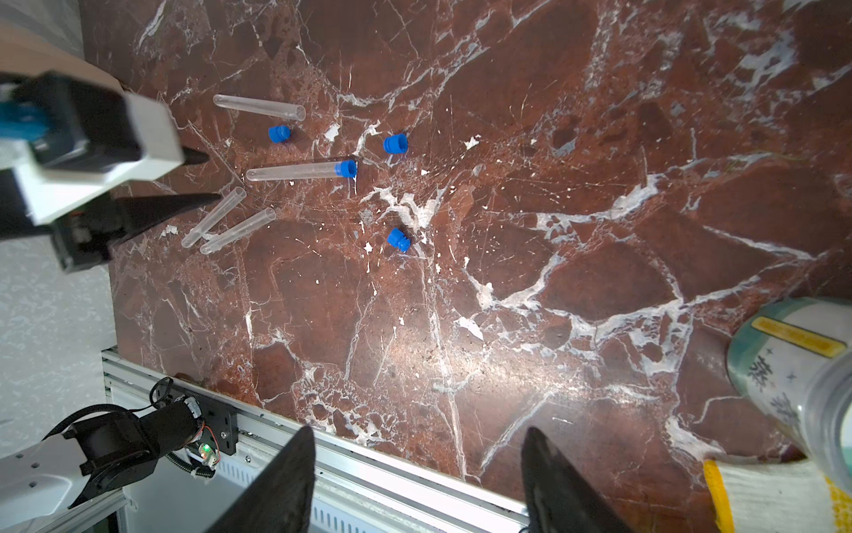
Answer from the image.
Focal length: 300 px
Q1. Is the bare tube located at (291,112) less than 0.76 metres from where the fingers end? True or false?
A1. true

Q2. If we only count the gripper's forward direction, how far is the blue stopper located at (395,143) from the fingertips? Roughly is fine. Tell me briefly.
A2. The blue stopper located at (395,143) is 0.24 metres ahead.

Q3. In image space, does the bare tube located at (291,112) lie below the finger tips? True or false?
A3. False.

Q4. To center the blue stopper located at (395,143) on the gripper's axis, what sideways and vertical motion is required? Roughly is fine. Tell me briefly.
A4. The offset is 0.02 metres left and 0.06 metres up.

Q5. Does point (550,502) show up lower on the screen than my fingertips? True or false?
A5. True.

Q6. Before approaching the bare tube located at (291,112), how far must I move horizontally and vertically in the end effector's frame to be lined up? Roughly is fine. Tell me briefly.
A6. You'd move 0.14 metres left and 0.08 metres up.

